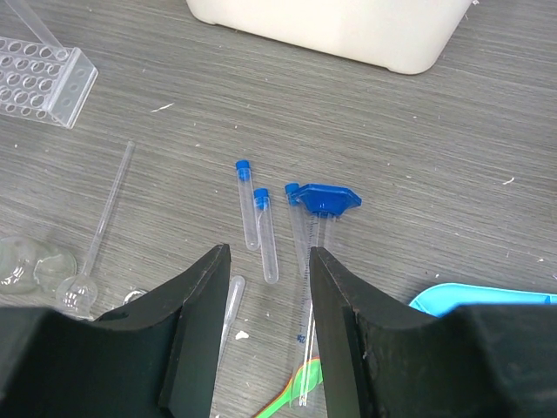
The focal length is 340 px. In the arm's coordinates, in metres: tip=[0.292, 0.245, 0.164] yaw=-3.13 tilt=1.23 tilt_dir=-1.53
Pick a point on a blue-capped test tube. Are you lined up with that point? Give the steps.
Blue-capped test tube: pixel (242, 165)
Going straight down, the gripper lands at: (286, 295)
Offset right in the picture ≈ -0.039 m
Offset up in the picture ≈ 0.116 m
Picture right, in the arm's axes = (cos(yaw), sin(yaw)) = (cos(-3.13), sin(-3.13)) = (-1.000, -0.012)
Picture up, in the arm's axes = (-sin(yaw), cos(yaw)) = (0.012, -1.000)
Move = offset right × picture right + offset up × picture up = -0.039 × (-1.000, -0.012) + 0.116 × (0.012, -1.000) = (0.040, -0.116) m
Target = tip + move = (0.292, 0.245) + (0.040, -0.116) = (0.332, 0.129) m
Length of the move = √(0.040² + (-0.116)²) = 0.123 m
Lined up (within 0.02 m)? 0.123 ≥ 0.02, so no
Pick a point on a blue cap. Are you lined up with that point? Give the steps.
Blue cap: pixel (324, 199)
Going straight down, the gripper lands at: (286, 295)
Offset right in the picture ≈ 0.033 m
Offset up in the picture ≈ 0.068 m
Picture right, in the arm's axes = (cos(yaw), sin(yaw)) = (cos(-3.13), sin(-3.13)) = (-1.000, -0.012)
Picture up, in the arm's axes = (-sin(yaw), cos(yaw)) = (0.012, -1.000)
Move = offset right × picture right + offset up × picture up = 0.033 × (-1.000, -0.012) + 0.068 × (0.012, -1.000) = (-0.032, -0.068) m
Target = tip + move = (0.292, 0.245) + (-0.032, -0.068) = (0.260, 0.177) m
Length of the move = √((-0.032)² + (-0.068)²) = 0.075 m
Lined up (within 0.02 m)? 0.075 ≥ 0.02, so no
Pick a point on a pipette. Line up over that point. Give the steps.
Pipette: pixel (76, 292)
Going straight down, the gripper lands at: (286, 295)
Offset right in the picture ≈ -0.176 m
Offset up in the picture ≈ 0.001 m
Picture right, in the arm's axes = (cos(yaw), sin(yaw)) = (cos(-3.13), sin(-3.13)) = (-1.000, -0.012)
Picture up, in the arm's axes = (-sin(yaw), cos(yaw)) = (0.012, -1.000)
Move = offset right × picture right + offset up × picture up = -0.176 × (-1.000, -0.012) + 0.001 × (0.012, -1.000) = (0.176, 0.001) m
Target = tip + move = (0.292, 0.245) + (0.176, 0.001) = (0.468, 0.246) m
Length of the move = √(0.176² + 0.001²) = 0.176 m
Lined up before the move (within 0.02 m)? 0.176 ≥ 0.02, so no
